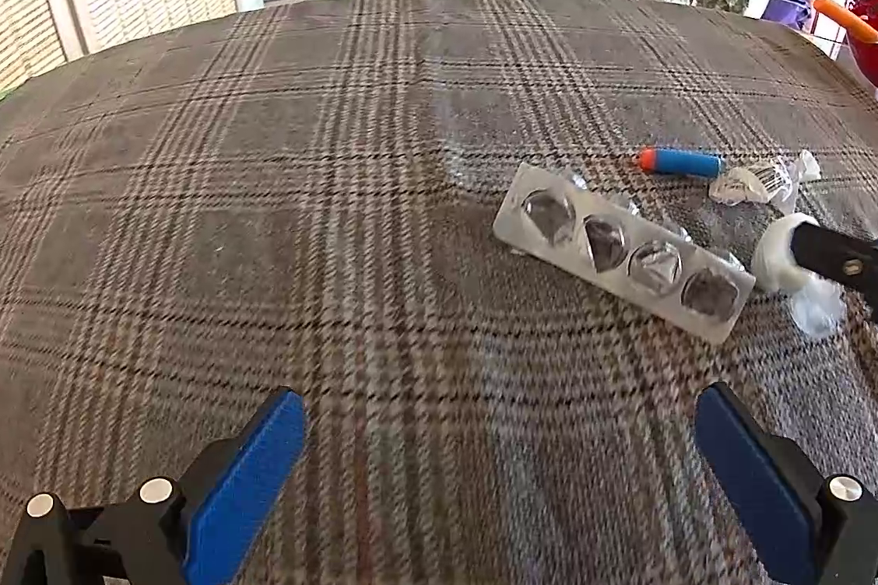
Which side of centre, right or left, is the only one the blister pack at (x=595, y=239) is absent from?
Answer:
Left
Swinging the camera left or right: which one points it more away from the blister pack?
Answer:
Left
